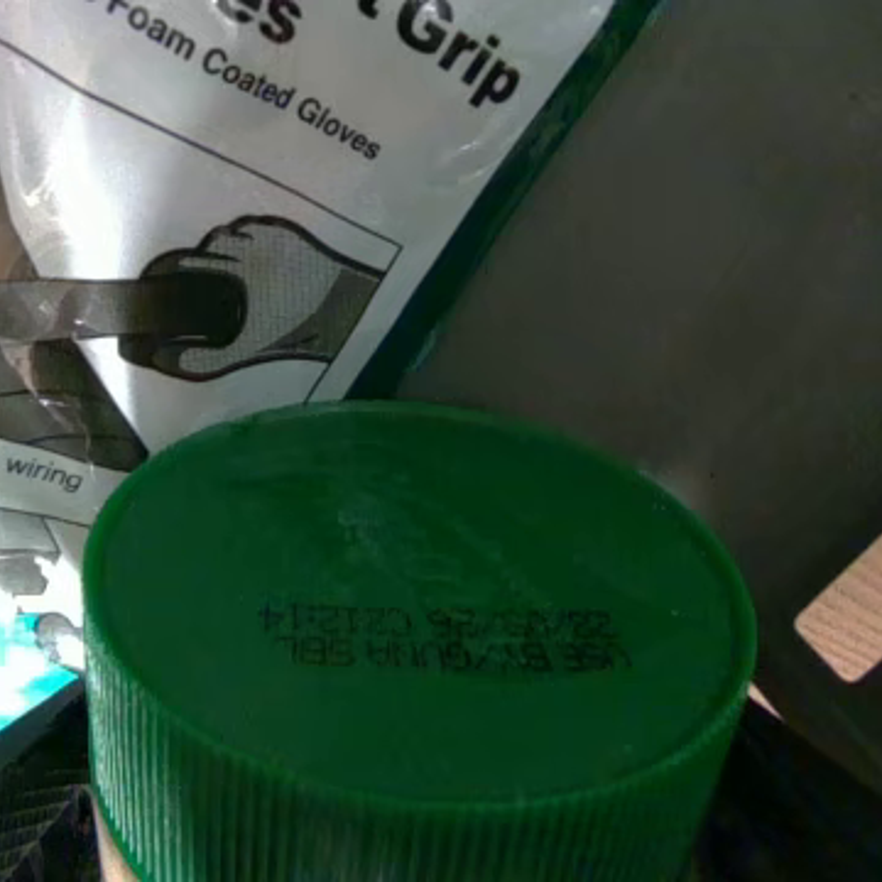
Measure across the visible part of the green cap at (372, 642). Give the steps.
True span ≈ 5.8 cm
Edge pixels: (89, 644), (753, 640)
Span in pixels = √((753 - 89)² + (644 - 640)²) = 664 px
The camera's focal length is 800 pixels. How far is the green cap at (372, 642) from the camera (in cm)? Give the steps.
Depth = focal length · true span / span in pixels = 800 · 5.8 / 664 = 7.0 cm
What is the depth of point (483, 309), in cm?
9.9
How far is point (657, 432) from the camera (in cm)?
11.0
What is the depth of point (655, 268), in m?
0.099
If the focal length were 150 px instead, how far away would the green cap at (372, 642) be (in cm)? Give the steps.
Depth = focal length · true span / span in pixels = 150 · 5.8 / 664 = 1.3 cm
